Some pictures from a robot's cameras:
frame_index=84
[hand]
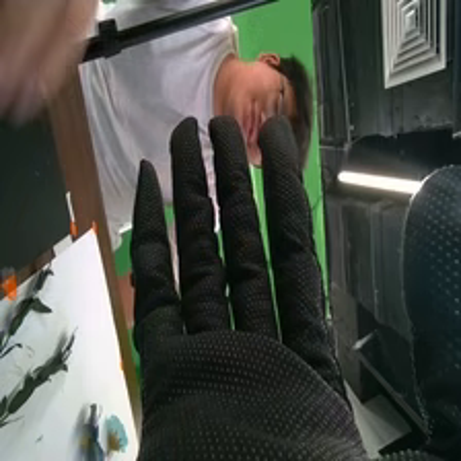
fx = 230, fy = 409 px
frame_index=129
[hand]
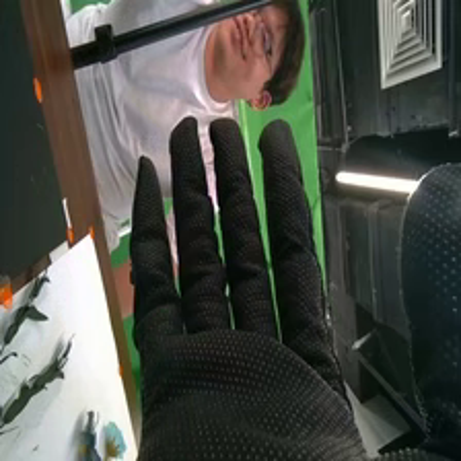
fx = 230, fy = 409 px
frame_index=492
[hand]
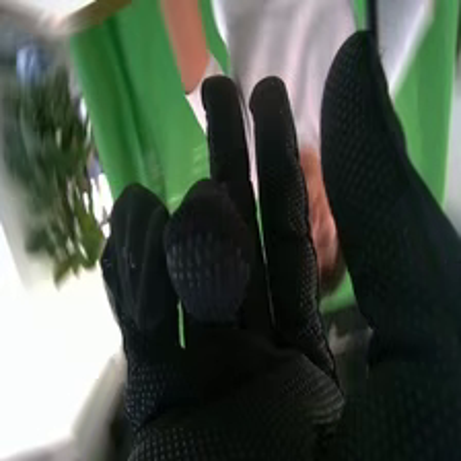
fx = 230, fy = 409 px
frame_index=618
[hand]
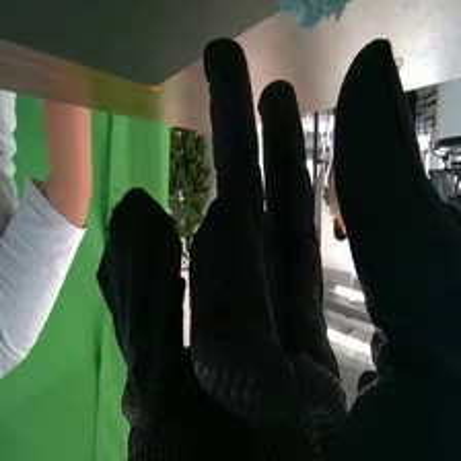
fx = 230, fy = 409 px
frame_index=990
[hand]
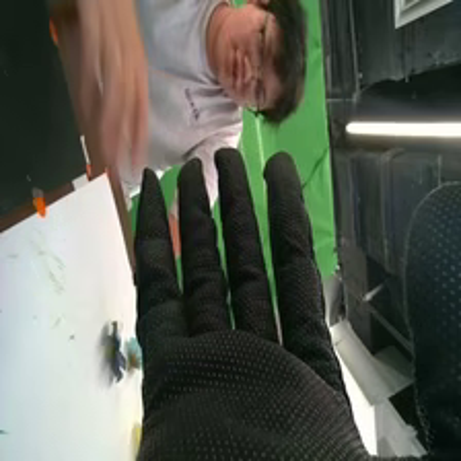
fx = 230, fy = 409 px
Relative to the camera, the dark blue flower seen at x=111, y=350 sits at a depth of 34 cm.
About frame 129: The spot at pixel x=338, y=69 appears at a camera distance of 225 cm.
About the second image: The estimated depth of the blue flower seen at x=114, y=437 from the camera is 34 cm.
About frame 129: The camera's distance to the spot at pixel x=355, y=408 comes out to 303 cm.
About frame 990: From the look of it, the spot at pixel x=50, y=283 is 24 cm from the camera.
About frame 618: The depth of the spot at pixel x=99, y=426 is 99 cm.
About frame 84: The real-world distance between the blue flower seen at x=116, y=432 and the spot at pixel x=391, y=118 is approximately 219 cm.
